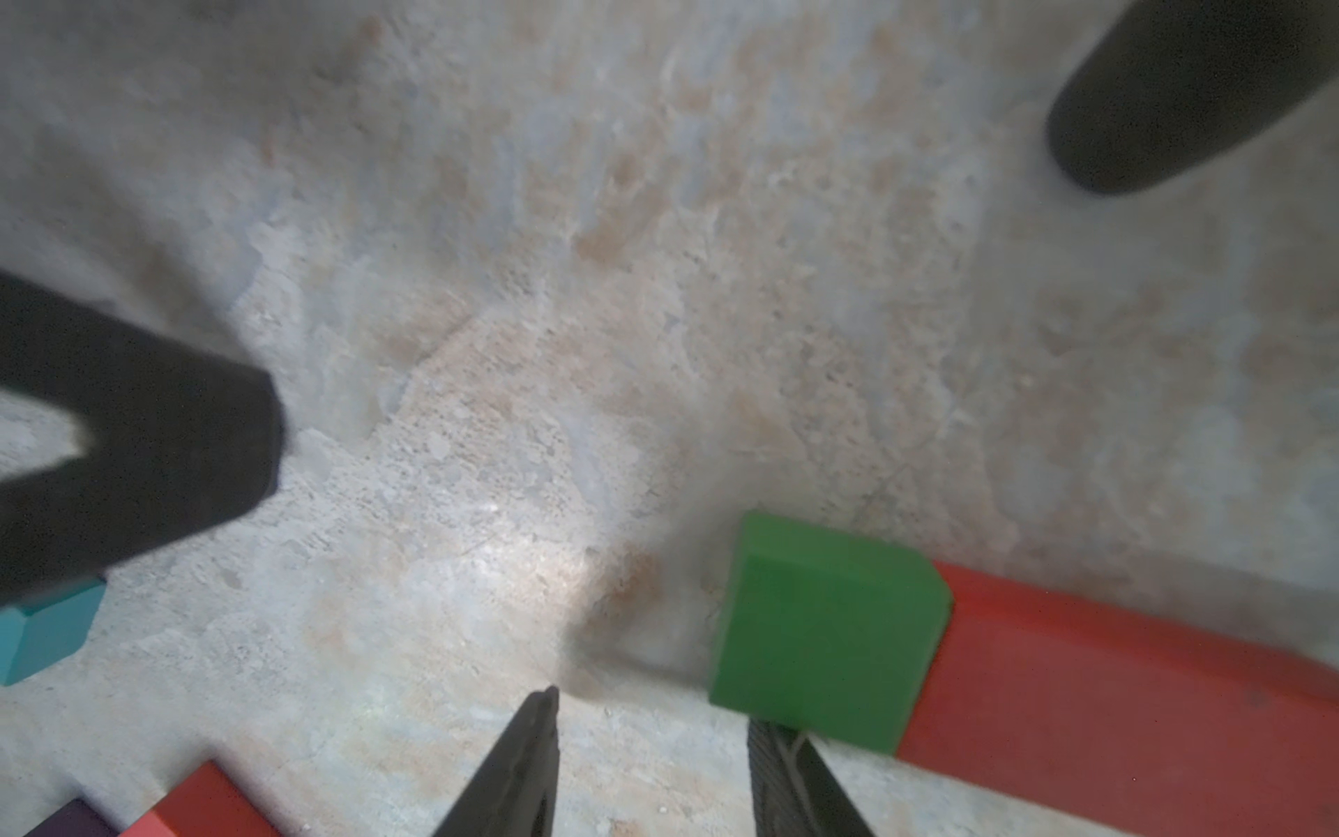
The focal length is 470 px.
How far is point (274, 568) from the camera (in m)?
0.116
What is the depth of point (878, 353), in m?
0.078
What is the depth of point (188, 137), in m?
0.090
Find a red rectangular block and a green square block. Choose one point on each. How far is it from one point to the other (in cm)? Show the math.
Red rectangular block: at (1123, 696), depth ≈ 6.8 cm
Green square block: at (825, 630), depth ≈ 7.3 cm
Offset in the image plane ≈ 4.2 cm
Depth offset = 7.3 - 6.8 = 0.5 cm
Distance = √(offset in the image plane² + depth offset²) = √(4.2² + 0.5²) = 4.2 cm
